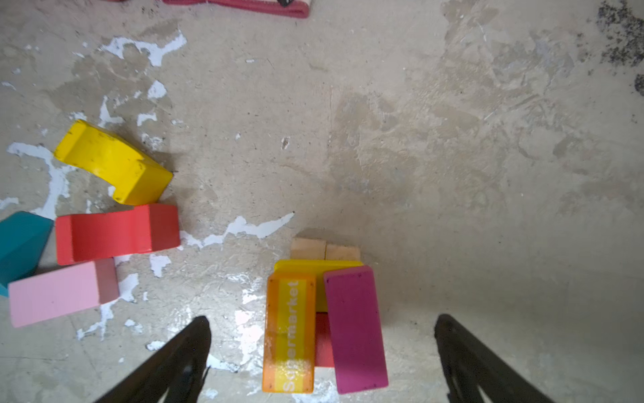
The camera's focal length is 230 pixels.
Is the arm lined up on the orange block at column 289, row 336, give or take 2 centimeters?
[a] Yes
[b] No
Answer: [b]
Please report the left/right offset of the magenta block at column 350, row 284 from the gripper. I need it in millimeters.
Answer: 17 millimeters right.
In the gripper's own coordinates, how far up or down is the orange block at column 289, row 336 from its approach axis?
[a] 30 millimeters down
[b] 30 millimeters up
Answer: [a]
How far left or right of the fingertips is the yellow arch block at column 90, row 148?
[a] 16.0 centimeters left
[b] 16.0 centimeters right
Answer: [a]
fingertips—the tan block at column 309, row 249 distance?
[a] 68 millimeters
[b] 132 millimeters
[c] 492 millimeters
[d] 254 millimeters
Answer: [a]
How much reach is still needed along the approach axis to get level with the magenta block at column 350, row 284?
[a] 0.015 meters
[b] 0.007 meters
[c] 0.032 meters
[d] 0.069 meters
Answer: [c]
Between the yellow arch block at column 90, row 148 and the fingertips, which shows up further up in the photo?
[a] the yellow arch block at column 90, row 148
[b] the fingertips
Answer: [a]
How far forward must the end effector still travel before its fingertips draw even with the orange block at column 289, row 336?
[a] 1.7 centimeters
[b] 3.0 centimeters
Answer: [a]
